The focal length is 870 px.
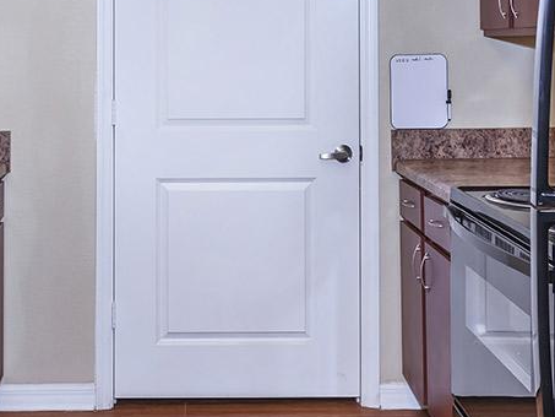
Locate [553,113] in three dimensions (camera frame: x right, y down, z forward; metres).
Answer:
(0.97, -0.35, 3.34)

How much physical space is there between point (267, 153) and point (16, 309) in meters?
1.11

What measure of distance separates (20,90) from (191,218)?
0.80m

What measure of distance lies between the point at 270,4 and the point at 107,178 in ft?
2.92

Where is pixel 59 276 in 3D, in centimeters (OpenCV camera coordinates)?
(-82, 26, 325)

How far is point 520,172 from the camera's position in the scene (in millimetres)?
3058

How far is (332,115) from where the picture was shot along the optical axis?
3330 mm

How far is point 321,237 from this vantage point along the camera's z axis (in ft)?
11.1

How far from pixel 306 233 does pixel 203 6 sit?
93 centimetres

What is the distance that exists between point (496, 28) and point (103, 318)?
1.75 metres

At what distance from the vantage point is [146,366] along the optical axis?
335 centimetres

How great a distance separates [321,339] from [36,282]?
109cm

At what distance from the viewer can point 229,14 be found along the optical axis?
3216 mm

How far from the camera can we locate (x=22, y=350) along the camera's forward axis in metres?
3.27

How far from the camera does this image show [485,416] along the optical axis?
235 centimetres

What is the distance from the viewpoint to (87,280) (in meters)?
3.27

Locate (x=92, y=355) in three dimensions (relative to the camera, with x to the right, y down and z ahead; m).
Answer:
(-0.70, 0.55, 3.31)

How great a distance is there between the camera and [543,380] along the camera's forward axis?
1.43 metres
